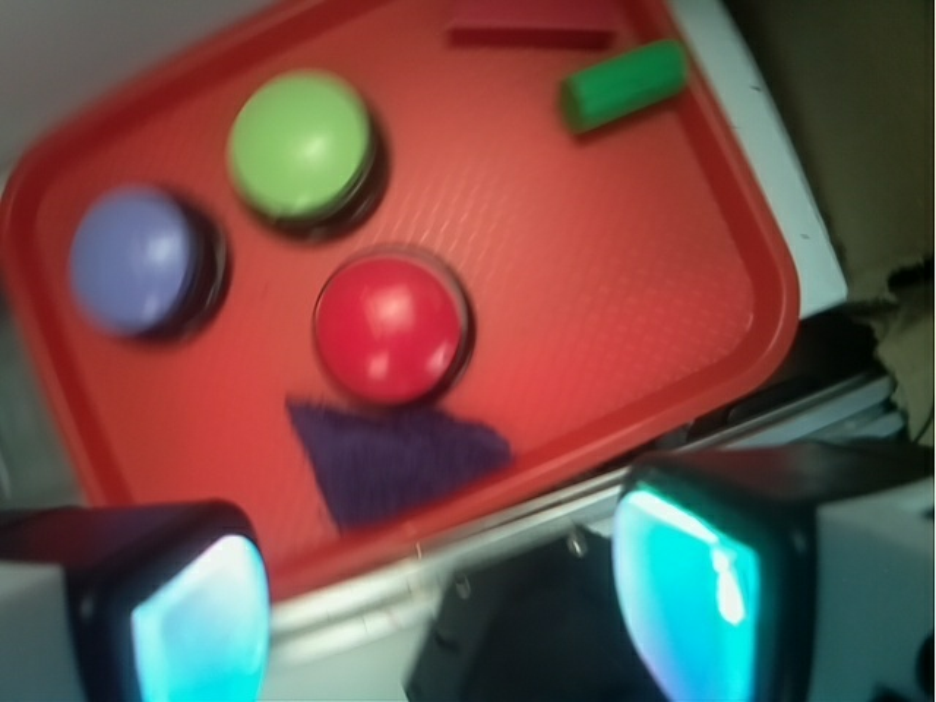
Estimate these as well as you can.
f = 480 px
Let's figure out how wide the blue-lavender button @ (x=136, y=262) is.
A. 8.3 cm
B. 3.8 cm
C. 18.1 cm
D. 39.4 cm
A.
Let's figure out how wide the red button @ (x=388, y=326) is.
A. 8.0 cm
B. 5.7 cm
A.
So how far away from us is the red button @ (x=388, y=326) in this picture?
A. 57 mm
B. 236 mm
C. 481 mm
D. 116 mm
B.
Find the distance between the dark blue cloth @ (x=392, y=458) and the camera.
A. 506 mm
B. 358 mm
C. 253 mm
C.
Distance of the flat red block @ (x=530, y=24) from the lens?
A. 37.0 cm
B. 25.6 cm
B.
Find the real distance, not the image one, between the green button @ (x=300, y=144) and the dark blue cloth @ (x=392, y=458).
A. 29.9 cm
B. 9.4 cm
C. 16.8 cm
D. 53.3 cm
C.
